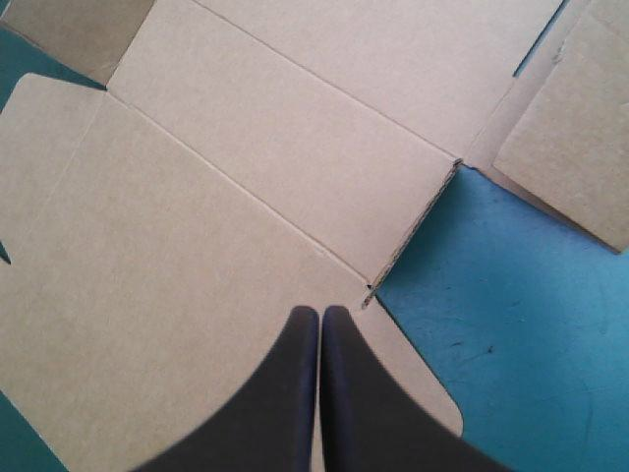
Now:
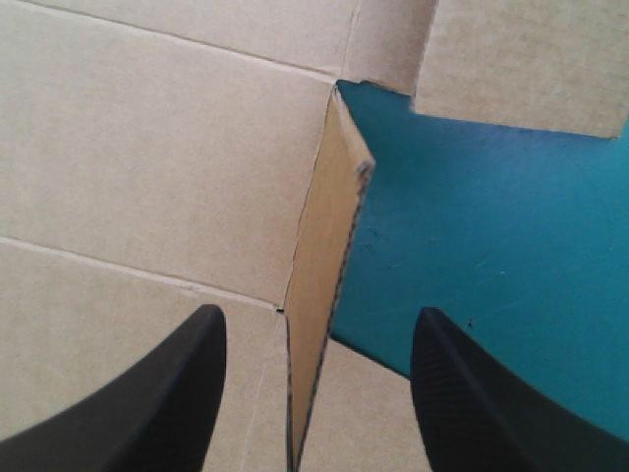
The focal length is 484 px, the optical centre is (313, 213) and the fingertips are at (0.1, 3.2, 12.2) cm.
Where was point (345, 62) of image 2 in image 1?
[466, 154]
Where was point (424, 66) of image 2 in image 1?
[506, 145]
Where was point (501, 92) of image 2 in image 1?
[543, 179]
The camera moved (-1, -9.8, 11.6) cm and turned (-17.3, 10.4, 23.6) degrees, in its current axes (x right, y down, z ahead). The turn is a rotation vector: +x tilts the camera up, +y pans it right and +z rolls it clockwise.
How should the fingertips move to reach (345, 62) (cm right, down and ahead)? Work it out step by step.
Match in image 1: (466, 154)
Lens distortion: small
Without the rotation = (466, 154) rotated by (17.3, -10.4, -23.6) degrees = (317, -40)
Parallax in y = -40 - 62 = -102 px
Pixels from centre = -40 - 213 = -253 px
Depth = (focal length · move down - pixels from centre · move ahead) / parallax = (484 · (-9.8) - (-253) · 11.6) / (-102) = (-4743.2 - (-2934.8)) / (-102) = -1808.4 / (-102) = 17.7 cm
Right of the camera = (x - centre x) · depth / focal length = (345 - 313) · 17.7 / 484 = 1.2 cm
Down from the camera = (y - centre y) · depth / focal length = (62 - 213) · 17.7 / 484 = -5.5 cm
Offset = (right, down, depth) - fingertips = (1.2, -5.5, 17.7) - (0.1, 3.2, 12.2) = (1.1, -8.7, 5.5) cm
Would closing now pinch that exact spot? no
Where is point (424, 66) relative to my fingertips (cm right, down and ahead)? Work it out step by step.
Match in image 1: (506, 145)
Lens distortion: small
Without the rotation = (506, 145) rotated by (17.3, -10.4, -23.6) degrees = (351, -66)
Parallax in y = -66 - 66 = -132 px
Pixels from centre = -66 - 213 = -279 px
Depth = (focal length · move down - pixels from centre · move ahead) / parallax = (484 · (-9.8) - (-279) · 11.6) / (-132) = (-4743.2 - (-3236.4)) / (-132) = -1506.8 / (-132) = 11.4 cm
Right of the camera = (x - centre x) · depth / focal length = (424 - 313) · 11.4 / 484 = 2.6 cm
Down from the camera = (y - centre y) · depth / focal length = (66 - 213) · 11.4 / 484 = -3.5 cm
Offset = (right, down, depth) - fingertips = (2.6, -3.5, 11.4) - (0.1, 3.2, 12.2) = (2.5, -6.7, -0.8) cm
Would closing now pinch that exact spot? no
